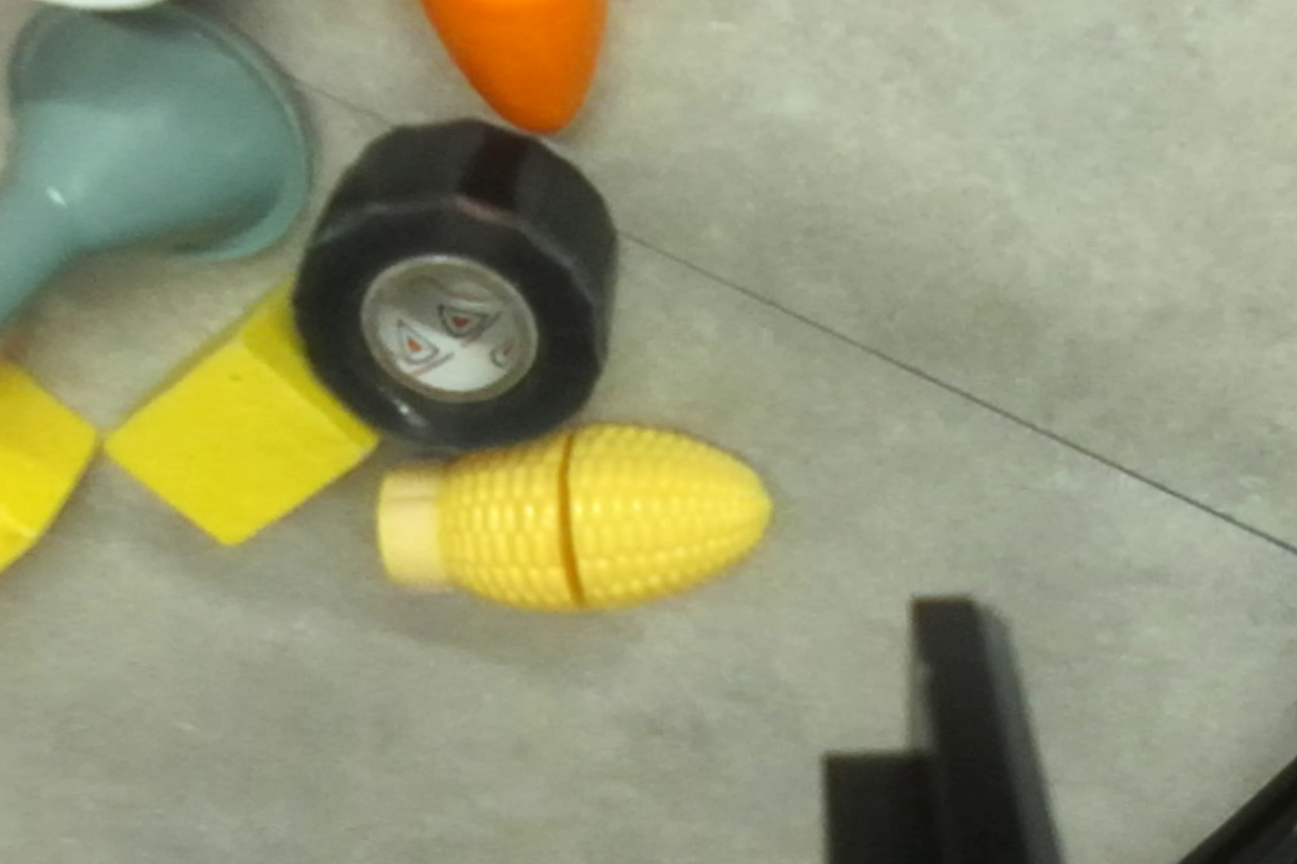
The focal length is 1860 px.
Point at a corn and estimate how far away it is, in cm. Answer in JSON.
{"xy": [585, 518], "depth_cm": 36.7}
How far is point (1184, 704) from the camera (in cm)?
44.4
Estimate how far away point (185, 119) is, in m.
0.325
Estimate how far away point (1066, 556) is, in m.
0.412
